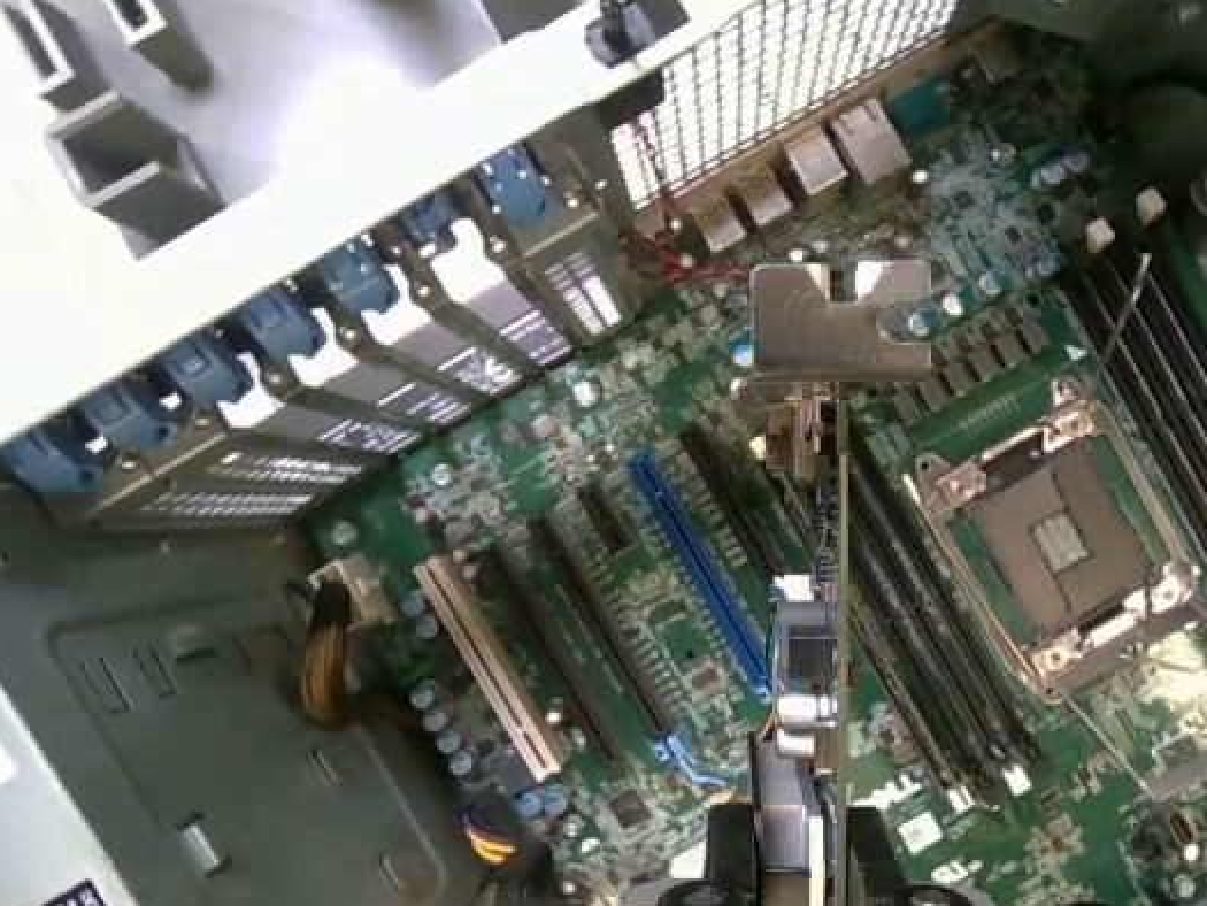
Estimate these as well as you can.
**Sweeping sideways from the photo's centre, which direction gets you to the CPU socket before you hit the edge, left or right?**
right

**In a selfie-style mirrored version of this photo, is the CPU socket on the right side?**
no

